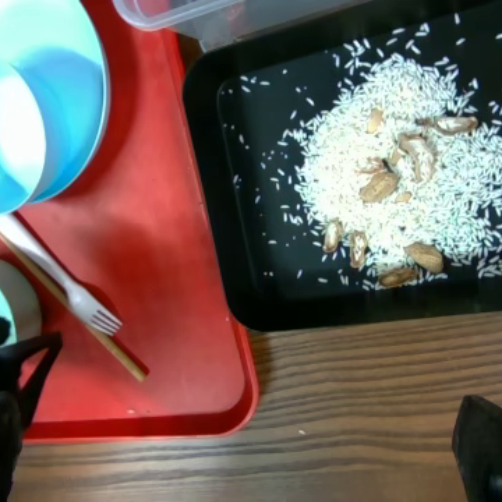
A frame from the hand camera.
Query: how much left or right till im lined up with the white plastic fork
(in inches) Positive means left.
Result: 5
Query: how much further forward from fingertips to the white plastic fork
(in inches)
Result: 10
